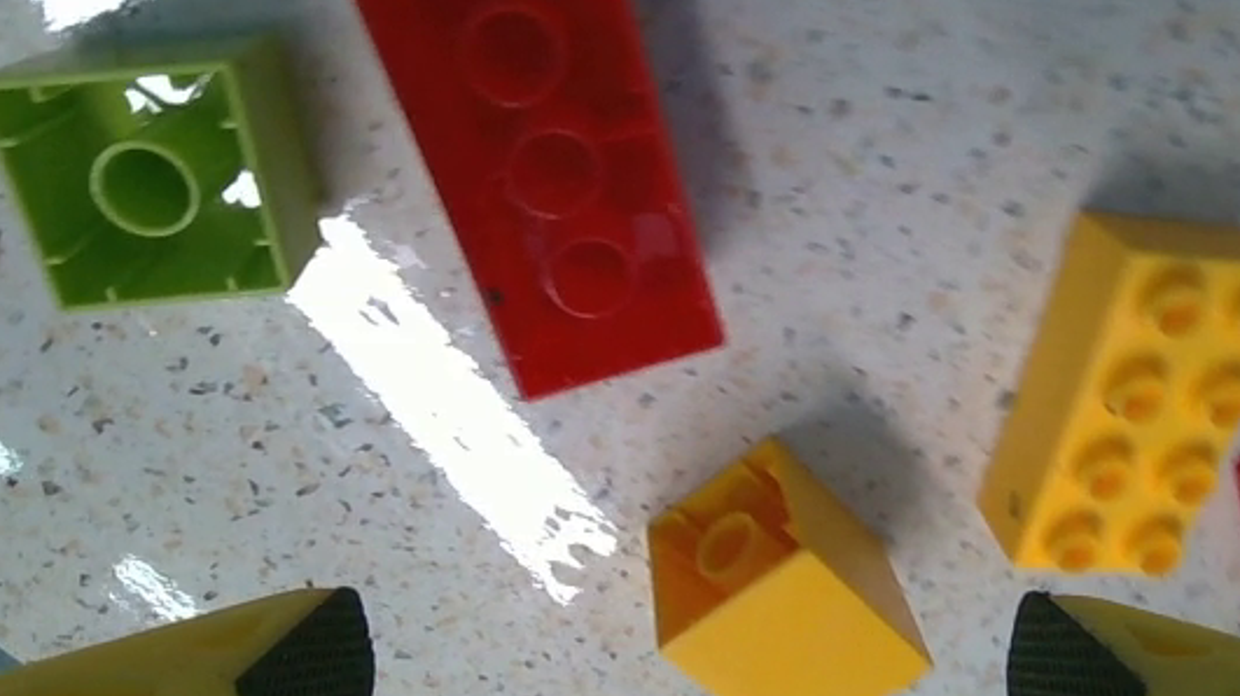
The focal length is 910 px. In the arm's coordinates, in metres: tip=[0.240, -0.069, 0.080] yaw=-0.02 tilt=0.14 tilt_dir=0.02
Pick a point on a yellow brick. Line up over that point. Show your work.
Yellow brick: at (1168, 311)
Going straight down, the gripper lands at: (647, 392)
Gap right in the picture ≈ 0.083 m
Gap up in the picture ≈ 0.008 m
Picture right, in the arm's axes = (cos(yaw), sin(yaw)) = (cos(-0.02), sin(-0.02)) = (1.000, -0.020)
Picture up, in the arm's axes = (-sin(yaw), cos(yaw)) = (0.020, 1.000)
Move = gap right × picture right + gap up × picture up = 0.083 × (1.000, -0.020) + 0.008 × (0.020, 1.000) = (0.083, 0.006) m
New position = tip + move = (0.240, -0.069) + (0.083, 0.006) = (0.323, -0.063) m
Distance to move = √(0.083² + 0.006²) = 0.083 m
Lined up before the move (within 0.02 m)? 0.083 ≥ 0.02, so no
